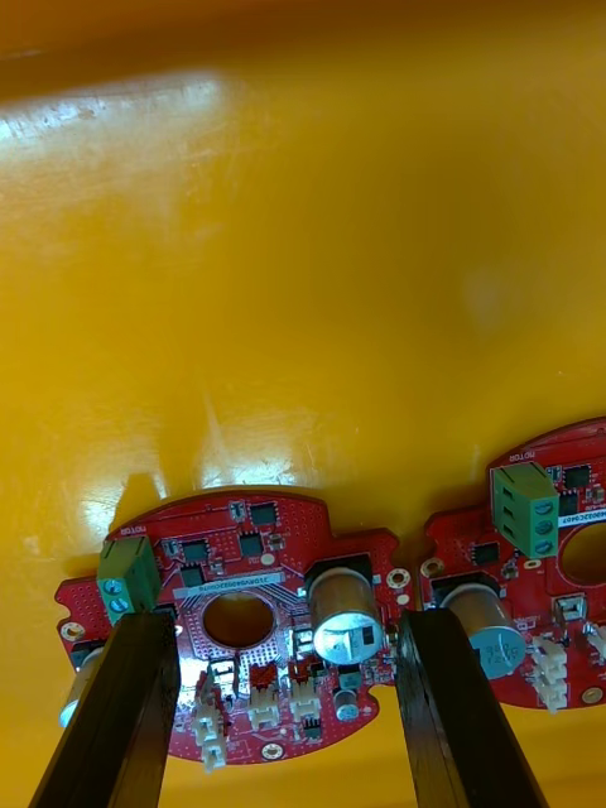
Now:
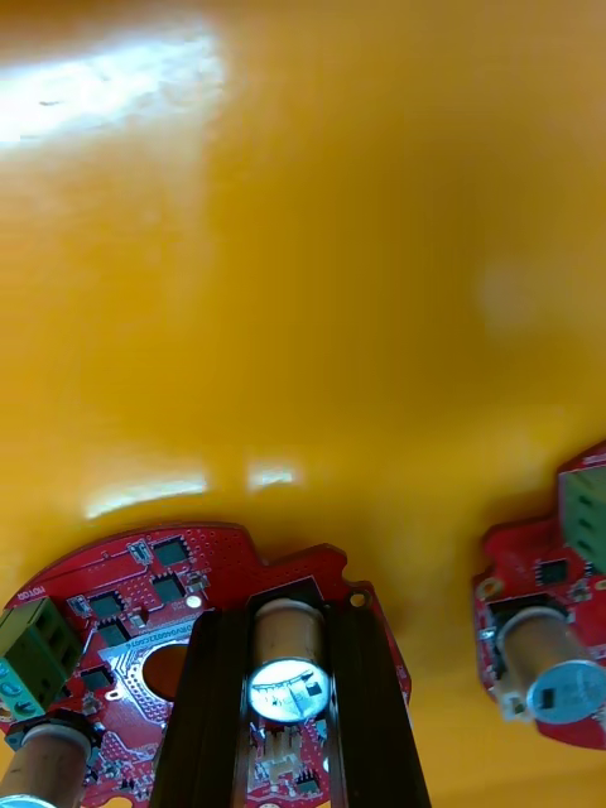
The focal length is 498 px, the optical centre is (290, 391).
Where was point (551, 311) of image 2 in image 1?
[475, 333]
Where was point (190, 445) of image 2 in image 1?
[173, 442]
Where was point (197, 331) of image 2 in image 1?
[179, 348]
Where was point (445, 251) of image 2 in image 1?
[384, 285]
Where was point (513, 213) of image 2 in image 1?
[440, 255]
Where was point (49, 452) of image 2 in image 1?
[54, 448]
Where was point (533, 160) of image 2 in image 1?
[454, 213]
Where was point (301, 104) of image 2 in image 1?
[263, 168]
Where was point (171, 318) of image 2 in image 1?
[157, 338]
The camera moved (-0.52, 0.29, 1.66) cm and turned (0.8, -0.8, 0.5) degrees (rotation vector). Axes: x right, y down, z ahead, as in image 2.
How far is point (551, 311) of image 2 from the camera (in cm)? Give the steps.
Match in image 1: (475, 333)
Lens distortion: small
Corrected for the turn = (475, 333) rotated by (-0.8, 0.8, -0.5) degrees = (482, 338)
Disparity in x = 482 - 551 = -69 px
Pixels from centre = 482 - 290 = 192 px
Depth = (focal length · move right - pixels from centre · move ahead) / disparity = (498 · (-0.52) - 192 · 1.66) / (-69) = (-258.96 - 318.72) / (-69) = -577.68 / (-69) = 8.4 cm
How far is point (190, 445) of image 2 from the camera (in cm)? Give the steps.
Match in image 1: (173, 442)
Lens distortion: small
Corrected for the turn = (173, 442) rotated by (-0.8, 0.8, -0.5) degrees = (181, 450)
Disparity in x = 181 - 190 = -9 px, too small to triangulate
Estimated depth ≈ 9.2 cm
